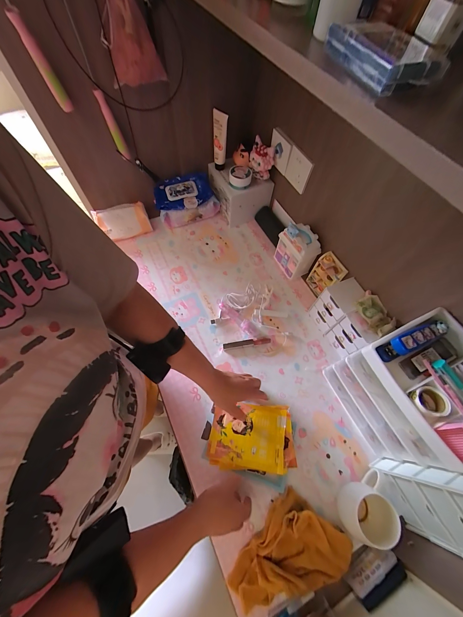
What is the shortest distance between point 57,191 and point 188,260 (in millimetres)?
520

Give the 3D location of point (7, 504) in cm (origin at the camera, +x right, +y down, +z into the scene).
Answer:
(-14.9, 13.0, 15.7)

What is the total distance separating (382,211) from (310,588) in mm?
785

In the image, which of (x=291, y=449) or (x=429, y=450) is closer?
(x=429, y=450)

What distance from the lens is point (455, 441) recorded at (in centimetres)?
35.4

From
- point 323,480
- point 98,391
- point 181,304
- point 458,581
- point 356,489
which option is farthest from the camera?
point 181,304

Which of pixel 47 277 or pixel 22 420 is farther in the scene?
pixel 47 277

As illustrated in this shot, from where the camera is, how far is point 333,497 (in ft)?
1.63

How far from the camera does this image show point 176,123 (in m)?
0.60

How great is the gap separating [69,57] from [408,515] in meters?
1.09

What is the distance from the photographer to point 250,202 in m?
0.77

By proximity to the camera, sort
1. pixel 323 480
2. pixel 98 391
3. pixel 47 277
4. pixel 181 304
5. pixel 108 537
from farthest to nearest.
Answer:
pixel 181 304 → pixel 323 480 → pixel 108 537 → pixel 98 391 → pixel 47 277

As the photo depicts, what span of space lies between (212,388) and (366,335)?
1.169 feet

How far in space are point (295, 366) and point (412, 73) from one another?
21.43 inches

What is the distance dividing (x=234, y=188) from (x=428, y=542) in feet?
2.96

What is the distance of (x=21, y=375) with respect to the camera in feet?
0.56

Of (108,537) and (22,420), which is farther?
(108,537)

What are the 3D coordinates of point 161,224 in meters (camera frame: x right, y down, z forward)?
(-0.233, -0.280, 0.786)

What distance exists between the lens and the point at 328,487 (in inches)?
19.91

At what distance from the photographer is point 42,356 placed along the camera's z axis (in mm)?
182

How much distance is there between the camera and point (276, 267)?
2.466ft

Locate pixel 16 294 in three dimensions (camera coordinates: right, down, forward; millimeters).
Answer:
(-155, -10, 169)

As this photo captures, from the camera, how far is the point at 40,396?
181mm
